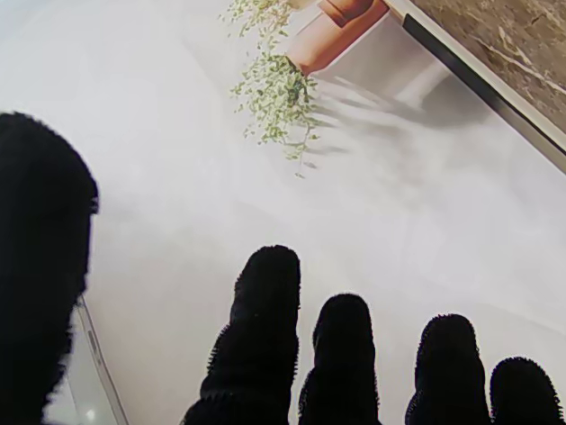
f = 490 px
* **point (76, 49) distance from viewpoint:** 38.2 in
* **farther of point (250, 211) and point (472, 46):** Point (250, 211)
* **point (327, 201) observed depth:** 26.7 in
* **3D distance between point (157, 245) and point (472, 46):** 20.2 in
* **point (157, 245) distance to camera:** 29.9 in
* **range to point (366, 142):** 26.8 in
